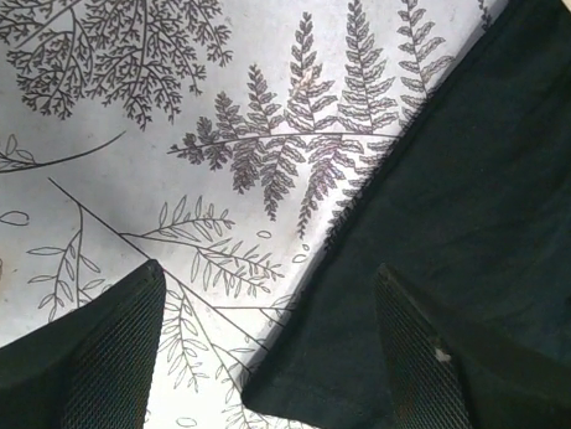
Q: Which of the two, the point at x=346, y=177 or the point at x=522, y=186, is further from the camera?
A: the point at x=522, y=186
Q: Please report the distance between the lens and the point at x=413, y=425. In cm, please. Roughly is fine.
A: 11 cm
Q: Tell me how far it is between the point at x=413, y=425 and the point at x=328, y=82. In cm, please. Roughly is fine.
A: 10 cm
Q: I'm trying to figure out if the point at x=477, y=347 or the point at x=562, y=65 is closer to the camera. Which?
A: the point at x=477, y=347
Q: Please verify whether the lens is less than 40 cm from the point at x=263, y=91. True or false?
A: true
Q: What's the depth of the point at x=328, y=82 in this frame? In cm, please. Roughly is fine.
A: 16 cm
